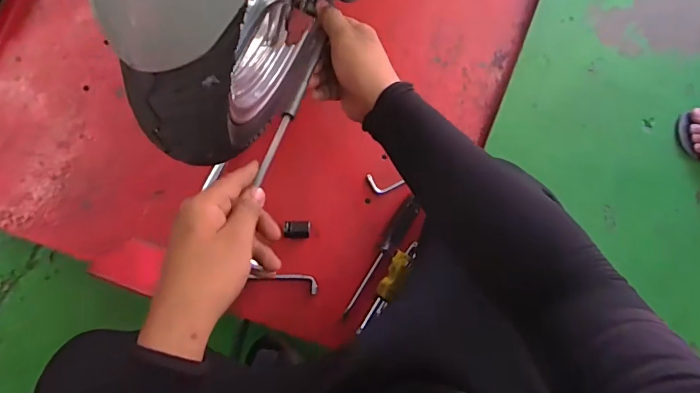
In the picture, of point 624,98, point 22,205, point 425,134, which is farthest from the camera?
point 624,98

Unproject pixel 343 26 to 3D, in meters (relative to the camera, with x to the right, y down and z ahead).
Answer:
(-0.006, -0.170, 0.477)

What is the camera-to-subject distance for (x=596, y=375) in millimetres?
307

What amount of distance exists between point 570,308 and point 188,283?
0.279 m

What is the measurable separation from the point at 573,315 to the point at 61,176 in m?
0.679

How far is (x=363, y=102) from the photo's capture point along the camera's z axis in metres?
0.470

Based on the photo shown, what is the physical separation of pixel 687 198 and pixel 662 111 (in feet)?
0.621

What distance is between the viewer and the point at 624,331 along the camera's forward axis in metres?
0.318

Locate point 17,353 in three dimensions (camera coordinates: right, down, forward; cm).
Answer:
(-54.9, 25.9, 79.8)

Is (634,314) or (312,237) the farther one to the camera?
(312,237)

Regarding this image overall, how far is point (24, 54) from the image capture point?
2.275 feet

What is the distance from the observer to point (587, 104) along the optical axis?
95.5 centimetres

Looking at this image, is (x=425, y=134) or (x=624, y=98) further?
(x=624, y=98)

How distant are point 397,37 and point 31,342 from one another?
0.792 meters

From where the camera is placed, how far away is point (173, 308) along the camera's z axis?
0.340 meters

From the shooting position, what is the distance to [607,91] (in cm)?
96.5

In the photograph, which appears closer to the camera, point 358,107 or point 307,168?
point 358,107

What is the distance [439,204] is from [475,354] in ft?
0.569

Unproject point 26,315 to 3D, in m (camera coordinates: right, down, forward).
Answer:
(-0.536, 0.197, 0.800)

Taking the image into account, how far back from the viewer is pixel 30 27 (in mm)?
689

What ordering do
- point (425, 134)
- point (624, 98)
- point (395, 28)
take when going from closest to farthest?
point (425, 134) → point (395, 28) → point (624, 98)

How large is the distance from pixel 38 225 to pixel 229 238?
47.0cm

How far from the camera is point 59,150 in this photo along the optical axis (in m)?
0.691
